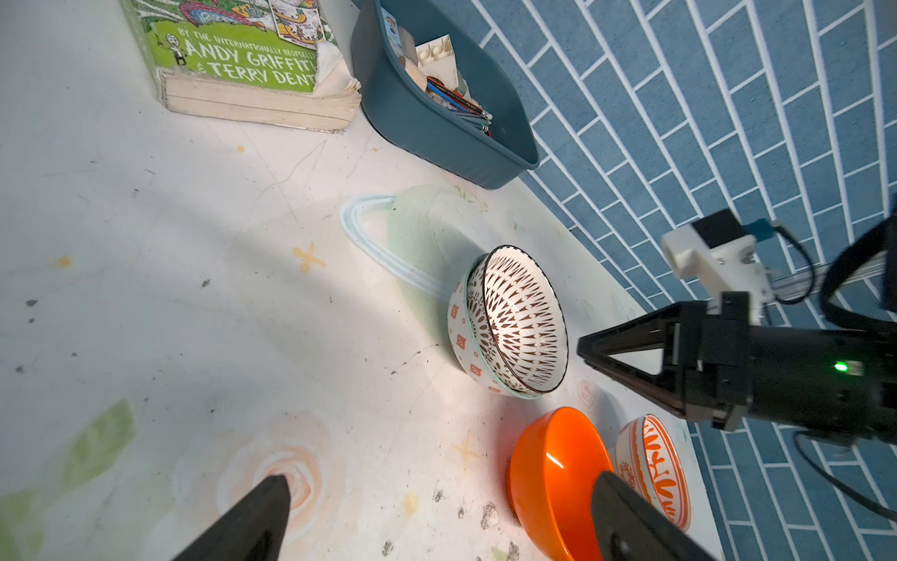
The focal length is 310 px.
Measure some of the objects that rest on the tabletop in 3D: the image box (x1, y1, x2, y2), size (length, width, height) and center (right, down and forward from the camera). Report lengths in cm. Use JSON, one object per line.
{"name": "white orange patterned bowl", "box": [448, 270, 541, 399], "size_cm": [10.1, 2.8, 5.4], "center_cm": [1.2, 5.6, 25.0]}

